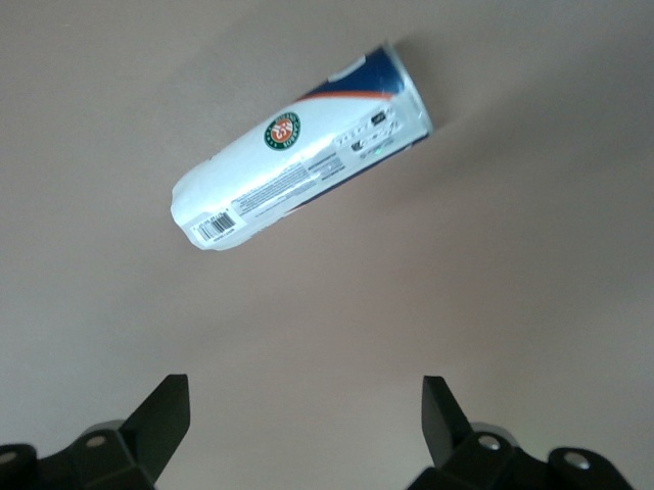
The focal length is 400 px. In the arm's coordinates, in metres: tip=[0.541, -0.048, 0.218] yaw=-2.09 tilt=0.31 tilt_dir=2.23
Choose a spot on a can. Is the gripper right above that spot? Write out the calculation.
Can: at (366, 114)
Where the gripper would land: (347, 226)
Error right in the picture: about 0.019 m
Error up in the picture: about 0.104 m
Picture right, in the arm's axes = (cos(yaw), sin(yaw)) = (cos(-2.09), sin(-2.09)) = (-0.496, -0.868)
Picture up, in the arm's axes = (-sin(yaw), cos(yaw)) = (0.868, -0.496)
Move = error right * picture right + error up * picture up = 0.019 * (-0.496, -0.868) + 0.104 * (0.868, -0.496) = (0.081, -0.068) m
New position = tip + move = (0.541, -0.048) + (0.081, -0.068) = (0.622, -0.116) m
Distance to move = sqrt(0.081^2 + (-0.068)^2) = 0.106 m
Lined up (within 0.02 m)? 0.106 >= 0.02, so no
